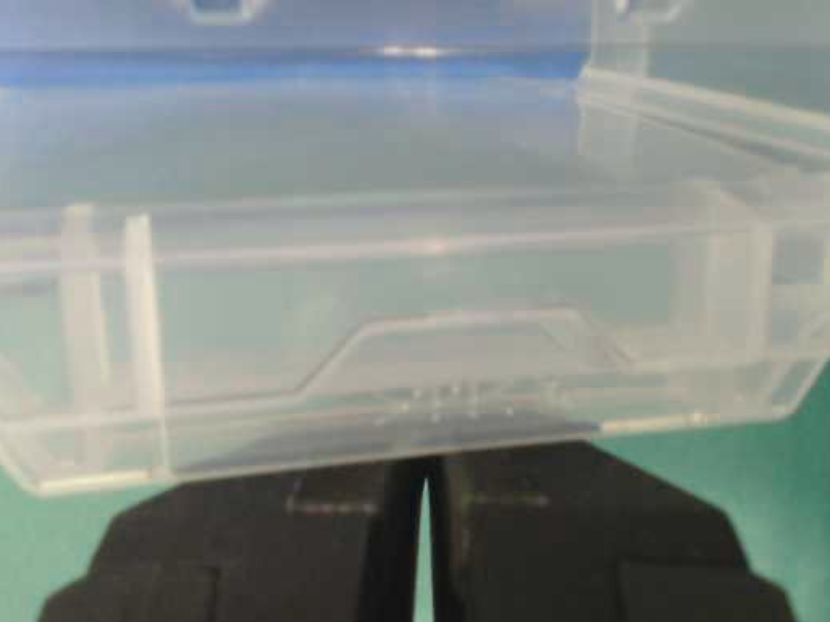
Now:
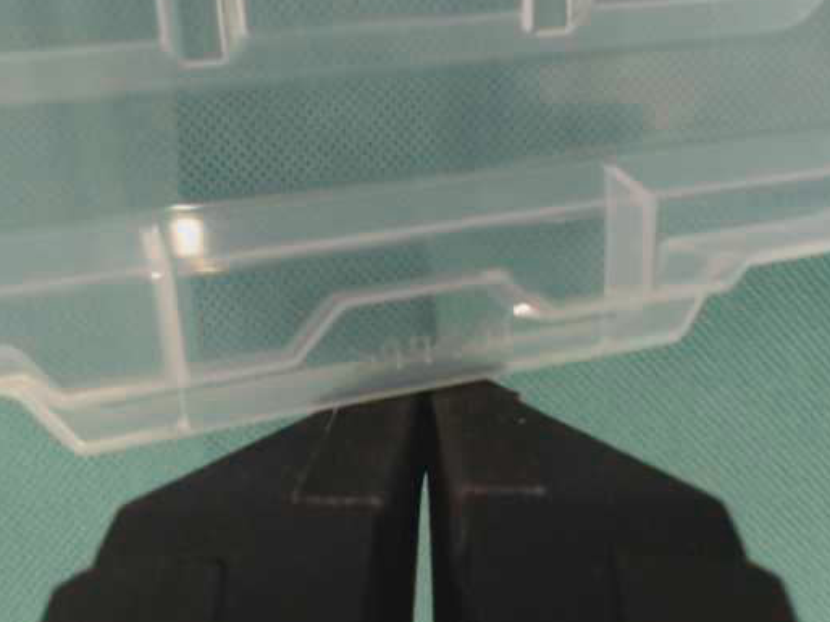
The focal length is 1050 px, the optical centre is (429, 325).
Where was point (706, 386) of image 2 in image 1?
out of view
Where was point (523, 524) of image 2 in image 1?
on the gripper
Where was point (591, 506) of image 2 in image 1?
on the gripper
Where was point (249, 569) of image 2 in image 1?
on the gripper
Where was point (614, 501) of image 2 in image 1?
on the gripper
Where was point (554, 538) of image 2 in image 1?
on the gripper
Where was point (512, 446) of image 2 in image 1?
on the gripper
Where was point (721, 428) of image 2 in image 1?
out of view
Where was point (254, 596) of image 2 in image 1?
on the gripper
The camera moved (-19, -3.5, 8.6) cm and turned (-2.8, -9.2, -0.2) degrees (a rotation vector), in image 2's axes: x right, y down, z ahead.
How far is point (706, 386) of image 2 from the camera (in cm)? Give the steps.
Same point in image 1: out of view, so can't triangulate
Depth ≈ 18.8 cm
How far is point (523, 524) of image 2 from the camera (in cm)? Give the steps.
Same point in image 1: it moves with the camera, so can't triangulate
Depth ≈ 8.5 cm
